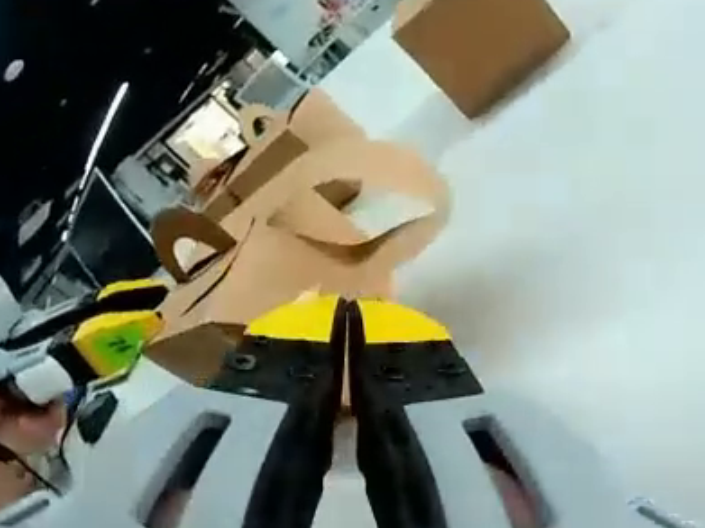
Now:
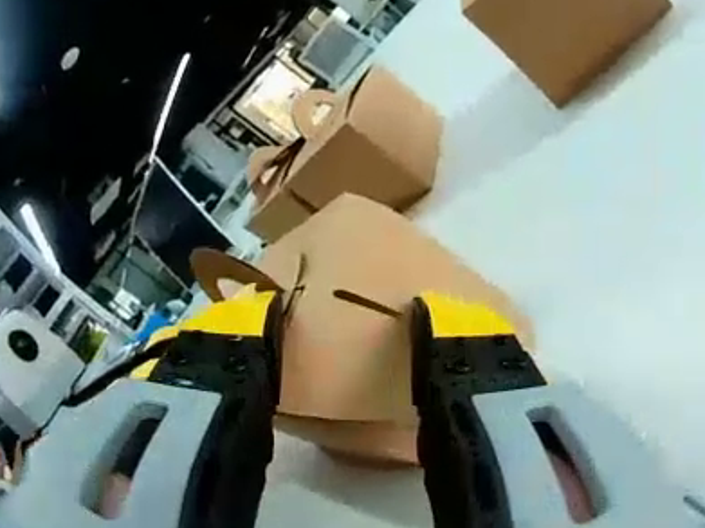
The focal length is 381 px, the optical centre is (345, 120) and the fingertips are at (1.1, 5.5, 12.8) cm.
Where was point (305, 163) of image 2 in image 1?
[247, 165]
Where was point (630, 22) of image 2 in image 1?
[533, 49]
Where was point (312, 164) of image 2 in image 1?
[253, 166]
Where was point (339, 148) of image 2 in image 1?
[277, 152]
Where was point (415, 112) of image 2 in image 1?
[345, 128]
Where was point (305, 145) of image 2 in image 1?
[247, 152]
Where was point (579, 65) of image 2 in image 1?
[489, 83]
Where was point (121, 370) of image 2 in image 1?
[68, 319]
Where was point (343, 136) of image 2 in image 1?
[282, 140]
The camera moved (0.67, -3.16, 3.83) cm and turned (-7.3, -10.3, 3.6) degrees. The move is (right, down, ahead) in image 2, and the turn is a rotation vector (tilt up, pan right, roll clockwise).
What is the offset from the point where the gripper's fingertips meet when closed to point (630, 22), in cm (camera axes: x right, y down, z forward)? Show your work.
Match in image 1: (533, 49)
Lens distortion: too large to triangulate
Depth ≈ 15.9 cm
Right of the camera ≈ 15.4 cm
Down from the camera ≈ -5.3 cm
Offset = (right, down, depth) - fingertips = (15.4, -5.3, 15.9) - (1.1, 5.5, 12.8) = (14.3, -10.8, 3.1) cm
Is that point where the fingertips would close? no
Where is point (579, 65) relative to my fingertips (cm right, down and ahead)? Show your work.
Match in image 1: (489, 83)
Lens distortion: too large to triangulate
Depth ≈ 18.2 cm
Right of the camera ≈ 13.0 cm
Down from the camera ≈ -3.1 cm
Offset = (right, down, depth) - fingertips = (13.0, -3.1, 18.2) - (1.1, 5.5, 12.8) = (11.9, -8.6, 5.4) cm
Is that point where the fingertips would close? no
